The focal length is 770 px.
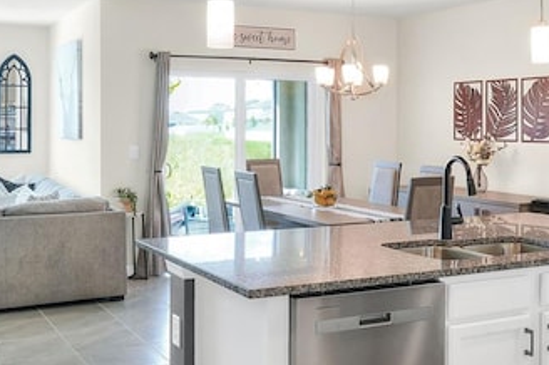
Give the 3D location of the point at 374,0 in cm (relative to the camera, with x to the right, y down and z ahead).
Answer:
(93, -169, 716)

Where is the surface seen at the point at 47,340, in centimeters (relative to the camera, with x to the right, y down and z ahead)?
(-148, 103, 514)

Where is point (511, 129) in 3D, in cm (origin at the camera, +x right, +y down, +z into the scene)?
(214, -48, 689)

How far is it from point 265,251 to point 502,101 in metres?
4.55

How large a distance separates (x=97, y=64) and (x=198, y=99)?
107 cm

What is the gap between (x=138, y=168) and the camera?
7381 mm

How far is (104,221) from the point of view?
20.4ft

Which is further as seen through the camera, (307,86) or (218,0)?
(307,86)

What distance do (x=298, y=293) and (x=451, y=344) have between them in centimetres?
66

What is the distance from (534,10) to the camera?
6.60 meters

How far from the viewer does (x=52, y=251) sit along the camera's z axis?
6027 mm

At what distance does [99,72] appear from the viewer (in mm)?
7174

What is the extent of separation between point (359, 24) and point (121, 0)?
2.52 meters

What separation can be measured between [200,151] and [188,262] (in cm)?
515

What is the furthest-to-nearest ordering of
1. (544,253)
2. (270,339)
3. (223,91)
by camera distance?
(223,91), (544,253), (270,339)

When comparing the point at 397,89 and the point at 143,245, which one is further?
the point at 397,89

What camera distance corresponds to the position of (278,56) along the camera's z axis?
25.7 ft

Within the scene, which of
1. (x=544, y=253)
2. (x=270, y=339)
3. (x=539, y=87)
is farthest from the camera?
(x=539, y=87)

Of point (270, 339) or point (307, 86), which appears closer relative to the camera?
point (270, 339)

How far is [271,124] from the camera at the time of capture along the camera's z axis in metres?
8.19

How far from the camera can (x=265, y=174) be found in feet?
23.2

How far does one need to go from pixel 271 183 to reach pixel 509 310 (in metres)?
4.33

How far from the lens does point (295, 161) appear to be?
8.29m
